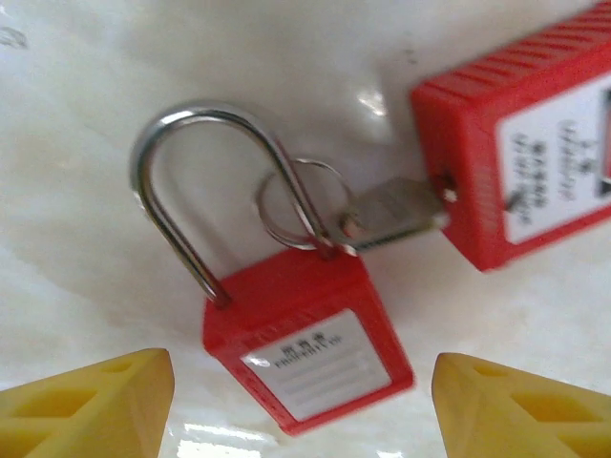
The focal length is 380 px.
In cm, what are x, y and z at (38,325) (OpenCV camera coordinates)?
(-6.7, 2.4, 9.6)

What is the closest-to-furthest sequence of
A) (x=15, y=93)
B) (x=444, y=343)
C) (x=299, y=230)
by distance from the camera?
1. (x=15, y=93)
2. (x=299, y=230)
3. (x=444, y=343)

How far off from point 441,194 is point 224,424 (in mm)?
105

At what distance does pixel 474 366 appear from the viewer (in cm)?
7.8

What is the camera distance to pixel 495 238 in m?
0.07

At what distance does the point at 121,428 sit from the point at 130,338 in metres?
0.04

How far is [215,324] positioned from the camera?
0.09 metres

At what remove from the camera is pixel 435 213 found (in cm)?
7.1

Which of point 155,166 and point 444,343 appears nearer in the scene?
point 155,166

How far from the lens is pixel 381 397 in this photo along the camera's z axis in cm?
9.9

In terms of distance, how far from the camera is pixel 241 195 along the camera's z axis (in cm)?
8.5

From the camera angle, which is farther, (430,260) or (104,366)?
(430,260)

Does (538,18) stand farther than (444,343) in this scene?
No

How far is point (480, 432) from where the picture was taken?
7.0cm

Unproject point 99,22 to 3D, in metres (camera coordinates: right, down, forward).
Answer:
(-0.035, -0.036, 0.065)

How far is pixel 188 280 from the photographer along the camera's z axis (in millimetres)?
95

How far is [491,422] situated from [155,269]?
78mm

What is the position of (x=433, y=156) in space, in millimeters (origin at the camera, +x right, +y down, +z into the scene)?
(28, -16, 79)

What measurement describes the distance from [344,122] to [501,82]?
0.099 ft

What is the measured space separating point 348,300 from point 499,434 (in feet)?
0.12

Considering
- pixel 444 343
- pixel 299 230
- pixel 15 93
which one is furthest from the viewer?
pixel 444 343

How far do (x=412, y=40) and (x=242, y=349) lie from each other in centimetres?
7.3

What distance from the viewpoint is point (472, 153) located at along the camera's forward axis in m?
0.07
